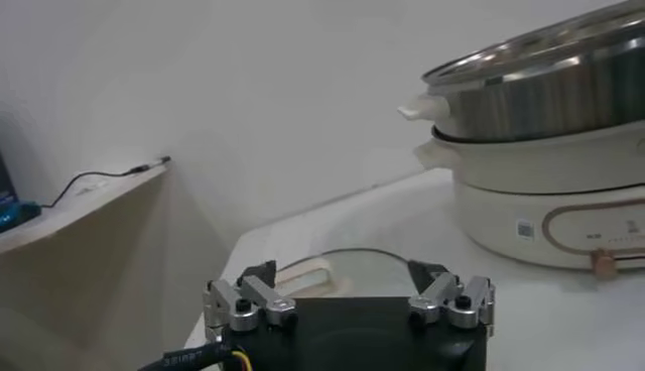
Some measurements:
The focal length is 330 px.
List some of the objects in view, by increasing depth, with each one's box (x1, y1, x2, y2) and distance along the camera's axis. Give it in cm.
white electric cooker: [399, 1, 645, 274]; 28.7 cm
blue black object: [0, 202, 41, 233]; 51.2 cm

